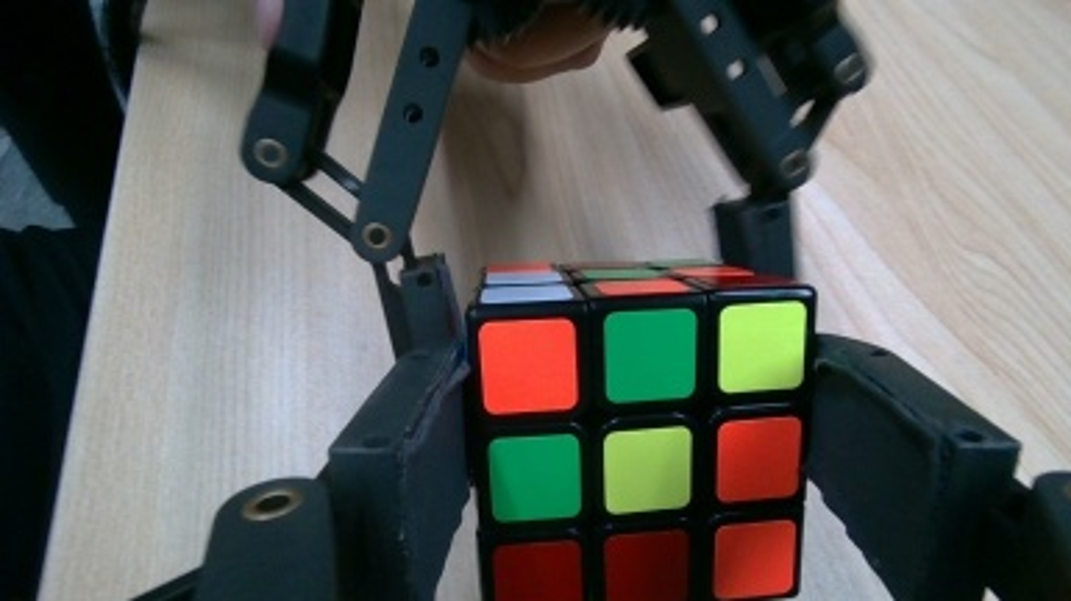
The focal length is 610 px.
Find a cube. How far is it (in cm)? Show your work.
Pixel: (641, 460)
Edge pixels: (468, 444), (804, 438)
Apparent size = √((804 − 468)² + (444 − 438)²) = 336 px
True size ≈ 4.9 cm
Depth = focal length × true size / apparent size = 610 × 4.9 / 336 = 8.9 cm
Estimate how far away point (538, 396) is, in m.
0.082
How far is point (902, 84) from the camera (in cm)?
25.5
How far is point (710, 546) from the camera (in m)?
0.089
